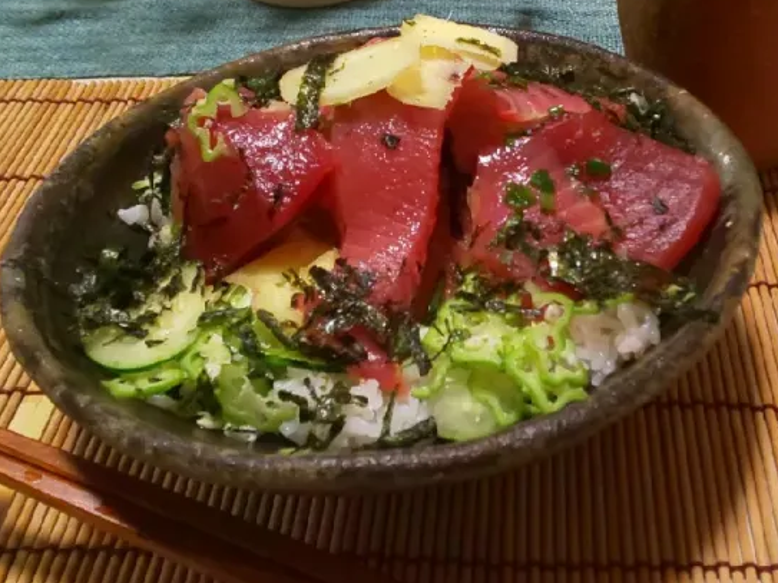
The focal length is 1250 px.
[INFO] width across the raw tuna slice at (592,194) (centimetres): 3
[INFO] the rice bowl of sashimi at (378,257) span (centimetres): 19
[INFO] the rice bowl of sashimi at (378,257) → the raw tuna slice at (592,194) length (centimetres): 6
